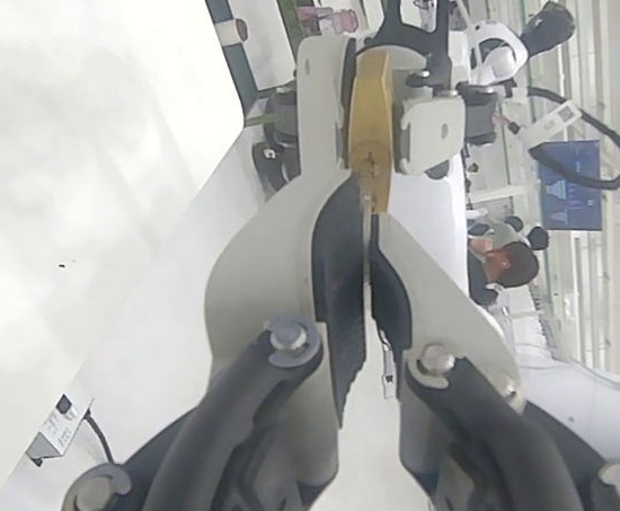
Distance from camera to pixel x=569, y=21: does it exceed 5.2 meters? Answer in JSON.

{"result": false}

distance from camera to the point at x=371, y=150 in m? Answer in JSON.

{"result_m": 0.151}

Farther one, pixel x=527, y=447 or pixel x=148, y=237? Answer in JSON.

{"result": "pixel x=148, y=237"}

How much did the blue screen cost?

Can't tell from the photo.

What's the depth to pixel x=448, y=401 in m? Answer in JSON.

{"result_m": 0.087}

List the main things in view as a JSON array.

["gripper fingers", "yellow brass-like object", "white surfaces", "people", "blue screen", "black cable", "white box with a cable"]

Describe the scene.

A two-fingered gripper with pale and dark parts reaches towards a yellow, brass-like object. Around it are large white surfaces and other equipment in a bright room. The background appears sideways, with people and a blue screen on the right.

